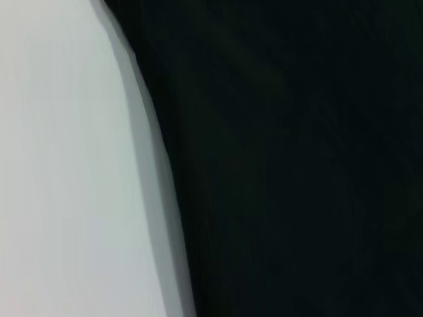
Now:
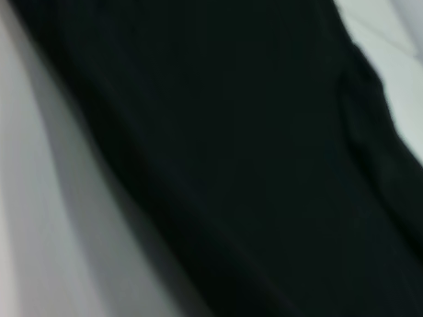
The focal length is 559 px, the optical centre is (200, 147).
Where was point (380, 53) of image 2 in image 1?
out of view
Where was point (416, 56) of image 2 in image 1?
out of view
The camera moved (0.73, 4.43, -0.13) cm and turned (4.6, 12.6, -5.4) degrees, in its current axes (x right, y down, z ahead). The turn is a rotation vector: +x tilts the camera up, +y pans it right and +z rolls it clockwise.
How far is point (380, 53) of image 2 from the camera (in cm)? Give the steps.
Match in image 1: out of view, so can't triangulate
Depth: about 78.3 cm
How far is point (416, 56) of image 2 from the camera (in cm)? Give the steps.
Match in image 1: out of view, so can't triangulate
Depth: about 98.6 cm
